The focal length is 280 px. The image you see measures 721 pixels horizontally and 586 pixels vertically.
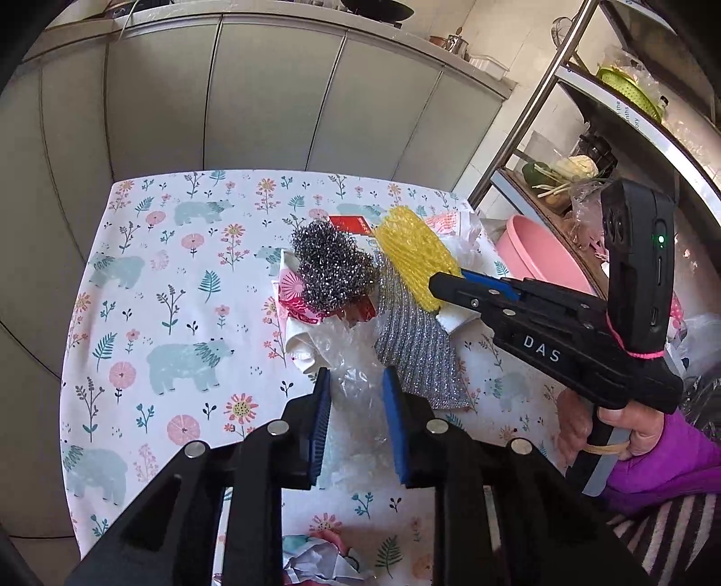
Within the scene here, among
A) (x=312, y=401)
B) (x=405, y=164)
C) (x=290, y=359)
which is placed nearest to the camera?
(x=312, y=401)

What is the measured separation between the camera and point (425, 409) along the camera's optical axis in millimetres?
91

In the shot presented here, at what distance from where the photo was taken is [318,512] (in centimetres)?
13.5

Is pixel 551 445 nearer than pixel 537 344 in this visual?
No

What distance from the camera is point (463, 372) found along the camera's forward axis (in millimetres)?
235

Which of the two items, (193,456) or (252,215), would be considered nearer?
(193,456)

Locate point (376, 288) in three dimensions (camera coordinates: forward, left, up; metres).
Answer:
(0.211, -0.013, 0.014)

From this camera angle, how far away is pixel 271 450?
0.227ft

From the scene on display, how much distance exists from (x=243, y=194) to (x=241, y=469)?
29.2 centimetres

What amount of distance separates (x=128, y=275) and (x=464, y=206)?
0.468 meters

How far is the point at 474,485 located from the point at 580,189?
2.465 feet

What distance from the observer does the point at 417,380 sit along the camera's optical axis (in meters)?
0.193

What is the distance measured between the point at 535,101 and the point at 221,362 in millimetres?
851

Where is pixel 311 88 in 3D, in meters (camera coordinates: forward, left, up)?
(0.702, 0.156, 0.722)

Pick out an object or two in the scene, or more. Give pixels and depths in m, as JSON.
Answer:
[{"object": "silver scrubber cloth", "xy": [414, 346], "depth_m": 0.201}, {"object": "steel wool", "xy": [330, 275], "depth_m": 0.181}]

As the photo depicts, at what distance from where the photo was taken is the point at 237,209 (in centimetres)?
26.2

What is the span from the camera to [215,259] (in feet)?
0.719

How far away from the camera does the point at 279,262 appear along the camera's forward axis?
240 mm
